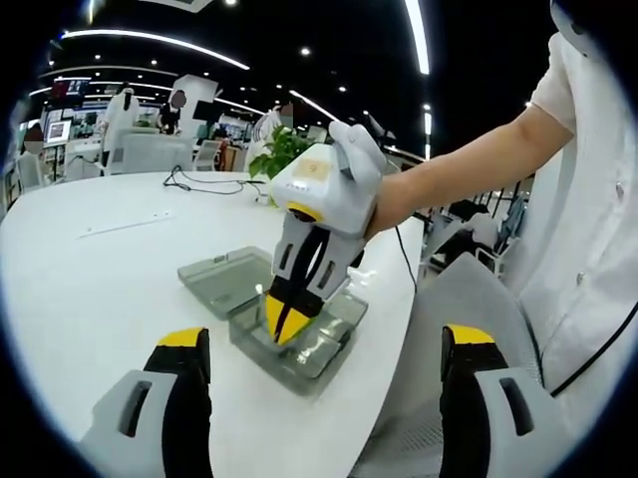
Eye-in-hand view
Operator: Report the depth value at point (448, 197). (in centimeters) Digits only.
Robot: 21.3
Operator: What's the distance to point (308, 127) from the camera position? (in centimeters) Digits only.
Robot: 488.8
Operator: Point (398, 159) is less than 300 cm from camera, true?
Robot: no
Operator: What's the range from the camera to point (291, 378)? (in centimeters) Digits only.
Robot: 19.0
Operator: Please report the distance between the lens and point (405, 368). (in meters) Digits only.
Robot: 0.238
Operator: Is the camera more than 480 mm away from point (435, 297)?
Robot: no
